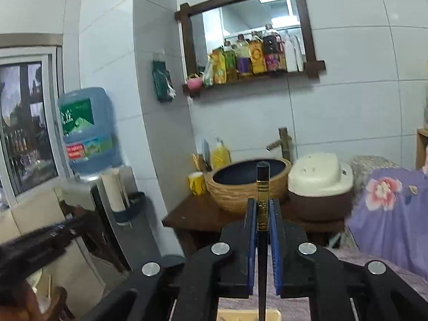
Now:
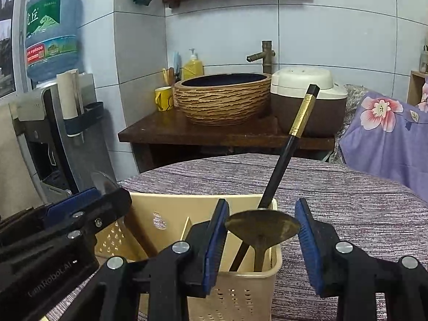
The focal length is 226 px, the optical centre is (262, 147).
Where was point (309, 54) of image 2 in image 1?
[322, 133]
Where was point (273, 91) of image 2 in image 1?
[290, 189]
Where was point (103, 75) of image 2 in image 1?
[139, 165]
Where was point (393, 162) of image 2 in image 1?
[395, 234]
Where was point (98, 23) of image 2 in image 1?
[129, 122]
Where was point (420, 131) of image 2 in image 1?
[419, 201]
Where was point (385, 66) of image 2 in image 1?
[392, 131]
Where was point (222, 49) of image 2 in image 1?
[244, 135]
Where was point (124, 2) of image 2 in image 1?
[149, 102]
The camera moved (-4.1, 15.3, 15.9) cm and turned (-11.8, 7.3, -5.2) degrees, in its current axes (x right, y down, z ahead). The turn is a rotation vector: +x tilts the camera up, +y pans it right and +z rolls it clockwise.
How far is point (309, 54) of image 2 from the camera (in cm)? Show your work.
Match in image 1: (322, 133)
Lens distortion: too large to triangulate
Depth by eye ≈ 99.8 cm
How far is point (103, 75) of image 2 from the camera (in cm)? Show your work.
Match in image 1: (139, 165)
Lens distortion: too large to triangulate
Depth by eye ≈ 72.8 cm
